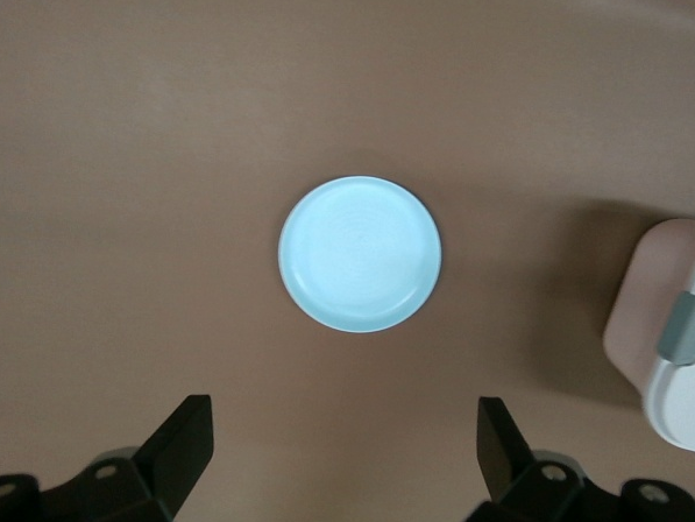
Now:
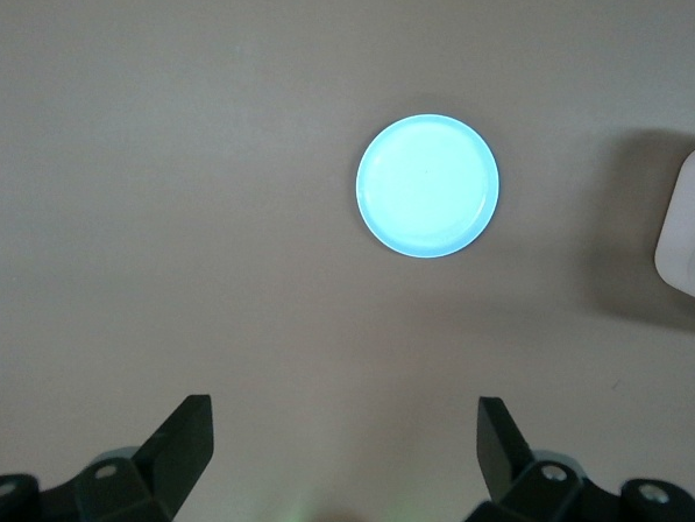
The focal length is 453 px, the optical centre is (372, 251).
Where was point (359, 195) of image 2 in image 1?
[282, 259]
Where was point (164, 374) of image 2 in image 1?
[63, 444]
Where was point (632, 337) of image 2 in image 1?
[575, 413]
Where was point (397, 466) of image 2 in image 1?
out of view
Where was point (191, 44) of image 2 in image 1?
[83, 76]
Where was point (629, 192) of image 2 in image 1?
[581, 266]
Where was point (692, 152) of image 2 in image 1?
[651, 227]
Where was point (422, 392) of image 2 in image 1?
[351, 464]
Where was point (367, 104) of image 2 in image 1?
[294, 157]
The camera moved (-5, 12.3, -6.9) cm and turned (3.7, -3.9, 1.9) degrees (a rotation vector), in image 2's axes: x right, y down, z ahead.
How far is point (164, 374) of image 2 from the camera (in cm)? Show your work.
Same point in image 1: (63, 444)
Lens distortion: small
With the camera's turn undone = (63, 444) rotated by (-3.7, 3.9, -1.9) degrees = (105, 480)
Disparity in y = 480 - 374 = 106 px
Pixels from centre = 480 - 251 = 229 px
Depth = (focal length * move down - pixels from centre * move ahead) / disparity = (453 * 12.3 - 229 * (-6.9)) / 106 = (5571.9 - (-1580.1)) / 106 = 7152 / 106 = 67.5 cm
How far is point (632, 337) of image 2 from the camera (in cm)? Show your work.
Same point in image 1: (575, 413)
Lens distortion: small
With the camera's turn undone = (575, 413) rotated by (-3.7, 3.9, -1.9) degrees = (625, 445)
Disparity in y = 445 - 337 = 108 px
Pixels from centre = 445 - 251 = 194 px
Depth = (focal length * move down - pixels from centre * move ahead) / disparity = (453 * 12.3 - 194 * (-6.9)) / 108 = (5571.9 - (-1338.6)) / 108 = 6910.5 / 108 = 64.0 cm
